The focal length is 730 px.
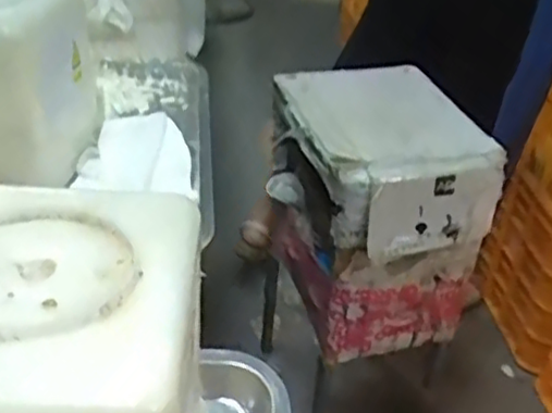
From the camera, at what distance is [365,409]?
4.727ft

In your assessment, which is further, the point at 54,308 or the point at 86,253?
the point at 86,253

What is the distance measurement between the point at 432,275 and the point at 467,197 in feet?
0.479

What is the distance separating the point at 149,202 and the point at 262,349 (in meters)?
1.286

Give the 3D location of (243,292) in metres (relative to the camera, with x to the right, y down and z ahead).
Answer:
(-0.074, 0.197, 1.668)

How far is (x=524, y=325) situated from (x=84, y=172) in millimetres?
1167

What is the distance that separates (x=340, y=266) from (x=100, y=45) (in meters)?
0.450

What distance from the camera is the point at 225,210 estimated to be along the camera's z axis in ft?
5.741

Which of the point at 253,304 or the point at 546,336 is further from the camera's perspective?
the point at 253,304

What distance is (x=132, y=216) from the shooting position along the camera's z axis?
340 millimetres

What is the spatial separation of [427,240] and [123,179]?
1.802 feet

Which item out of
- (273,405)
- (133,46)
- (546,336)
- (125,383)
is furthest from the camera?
(546,336)

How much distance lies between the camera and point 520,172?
1.528 m

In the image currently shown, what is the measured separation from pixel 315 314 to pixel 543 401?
617 millimetres

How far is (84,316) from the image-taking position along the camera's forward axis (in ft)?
0.911

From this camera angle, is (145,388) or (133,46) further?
(133,46)

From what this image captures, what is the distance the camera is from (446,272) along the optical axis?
43.97 inches

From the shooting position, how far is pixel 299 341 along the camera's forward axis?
1.694 meters

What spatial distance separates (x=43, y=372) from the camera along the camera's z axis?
257mm

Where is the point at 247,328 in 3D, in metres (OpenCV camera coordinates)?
(-0.064, 0.278, 1.663)

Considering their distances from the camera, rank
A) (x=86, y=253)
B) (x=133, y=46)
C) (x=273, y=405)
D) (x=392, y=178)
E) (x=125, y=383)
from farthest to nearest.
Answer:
(x=392, y=178), (x=133, y=46), (x=273, y=405), (x=86, y=253), (x=125, y=383)

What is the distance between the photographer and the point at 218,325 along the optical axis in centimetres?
165.1

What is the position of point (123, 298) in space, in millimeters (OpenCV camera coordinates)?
(-60, 36, 290)
